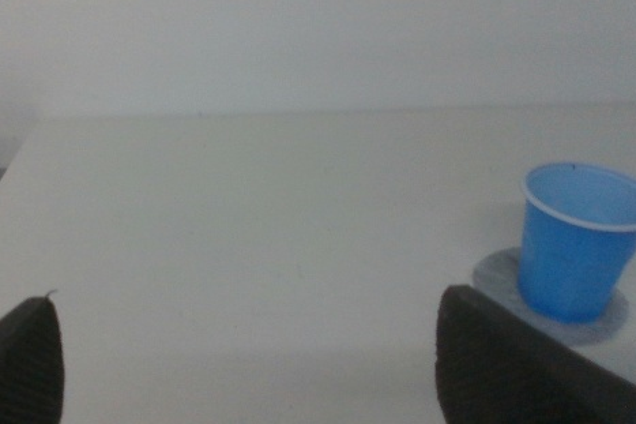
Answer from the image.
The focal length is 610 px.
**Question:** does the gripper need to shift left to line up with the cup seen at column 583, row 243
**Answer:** no

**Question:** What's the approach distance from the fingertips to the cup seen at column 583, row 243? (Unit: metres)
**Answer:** 0.184

